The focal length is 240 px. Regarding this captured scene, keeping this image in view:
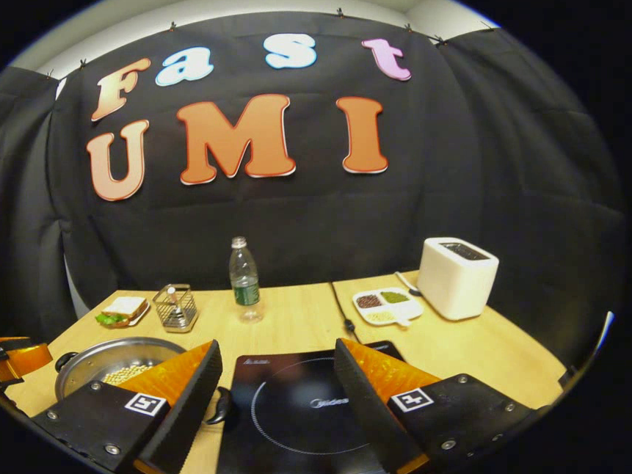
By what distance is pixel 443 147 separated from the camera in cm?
71.1

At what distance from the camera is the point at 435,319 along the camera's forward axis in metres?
0.454

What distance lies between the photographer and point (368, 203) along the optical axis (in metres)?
0.722

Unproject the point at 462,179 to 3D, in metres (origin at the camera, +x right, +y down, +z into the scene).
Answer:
(0.575, -0.248, 0.750)

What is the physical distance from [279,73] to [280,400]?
2.944 ft

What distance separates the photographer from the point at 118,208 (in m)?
0.570

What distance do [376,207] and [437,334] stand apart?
18.52 inches

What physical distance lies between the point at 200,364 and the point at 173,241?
0.671 m

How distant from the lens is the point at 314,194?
26.94 inches

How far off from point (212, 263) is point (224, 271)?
0.158 ft

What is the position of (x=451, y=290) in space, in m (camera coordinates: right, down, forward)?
(0.293, 0.121, 0.424)

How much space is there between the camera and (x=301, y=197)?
2.229ft

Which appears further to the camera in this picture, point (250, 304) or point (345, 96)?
point (345, 96)

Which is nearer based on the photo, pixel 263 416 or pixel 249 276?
pixel 263 416

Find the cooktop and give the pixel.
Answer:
(302, 406)

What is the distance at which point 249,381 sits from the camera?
0.877 ft

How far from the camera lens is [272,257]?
2.334ft

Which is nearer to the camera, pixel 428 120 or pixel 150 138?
pixel 150 138
